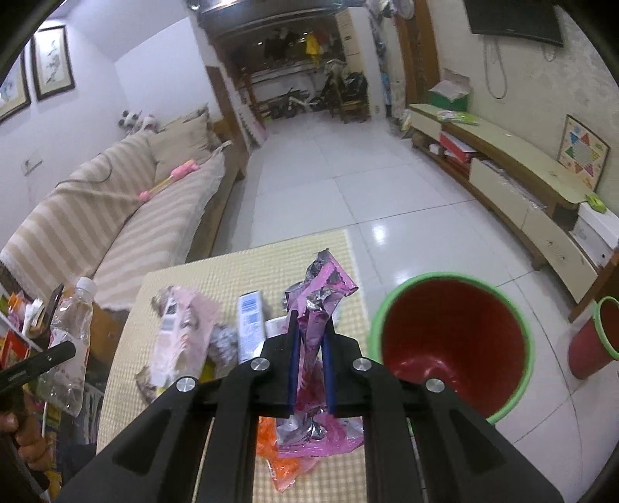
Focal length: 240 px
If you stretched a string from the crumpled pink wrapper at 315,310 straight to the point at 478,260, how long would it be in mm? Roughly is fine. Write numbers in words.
One thousand seventy-nine millimetres

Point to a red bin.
453,341

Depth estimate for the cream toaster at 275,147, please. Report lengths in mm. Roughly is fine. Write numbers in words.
Not in view

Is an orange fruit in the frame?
No

